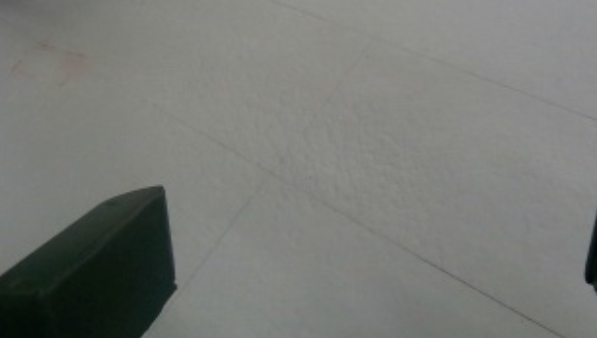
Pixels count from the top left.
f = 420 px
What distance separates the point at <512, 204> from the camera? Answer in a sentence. By my estimate, the point at <512, 204> is 16.6 centimetres from the camera.
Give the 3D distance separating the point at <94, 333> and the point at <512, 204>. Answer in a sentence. The point at <94, 333> and the point at <512, 204> sit about 15.5 centimetres from each other.
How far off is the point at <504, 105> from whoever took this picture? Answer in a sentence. The point at <504, 105> lies at roughly 18.8 centimetres from the camera.
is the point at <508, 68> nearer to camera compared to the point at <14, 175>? Yes
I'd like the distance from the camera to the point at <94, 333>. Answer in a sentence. The point at <94, 333> is at a depth of 6.8 centimetres.
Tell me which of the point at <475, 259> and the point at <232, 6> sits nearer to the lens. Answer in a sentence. From the camera's viewpoint, the closer of the point at <475, 259> and the point at <232, 6> is the point at <475, 259>.
